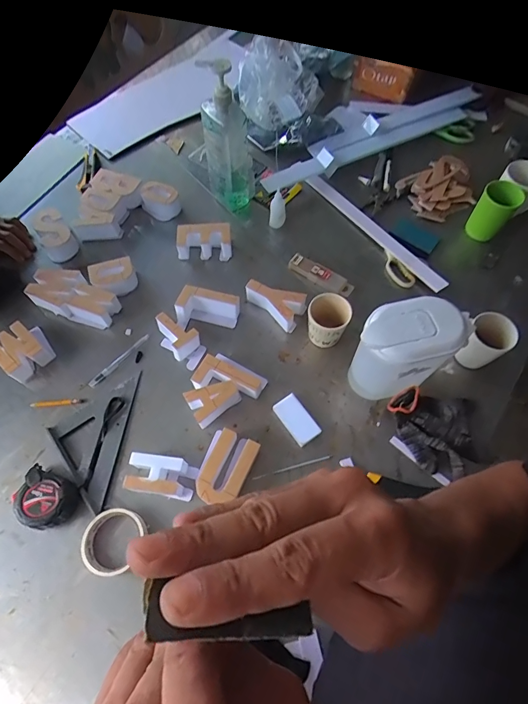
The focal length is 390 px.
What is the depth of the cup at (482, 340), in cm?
67.9
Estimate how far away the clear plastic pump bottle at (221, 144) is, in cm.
80.2
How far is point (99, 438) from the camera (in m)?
0.656
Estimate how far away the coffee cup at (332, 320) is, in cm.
71.5
